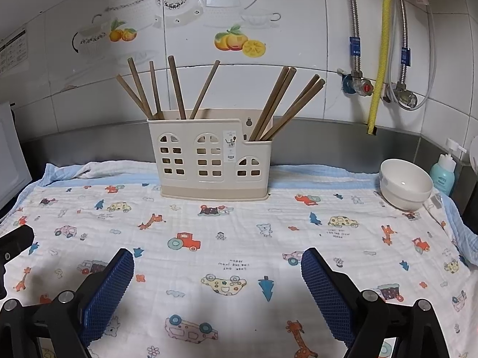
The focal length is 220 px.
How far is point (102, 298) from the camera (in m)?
0.070
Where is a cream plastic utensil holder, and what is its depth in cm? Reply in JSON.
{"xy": [205, 157], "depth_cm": 34.1}
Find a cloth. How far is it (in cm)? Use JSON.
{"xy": [217, 269], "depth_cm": 25.7}
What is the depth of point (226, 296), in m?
0.224
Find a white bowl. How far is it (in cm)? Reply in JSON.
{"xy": [394, 186], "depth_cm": 30.4}
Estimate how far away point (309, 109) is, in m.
0.420
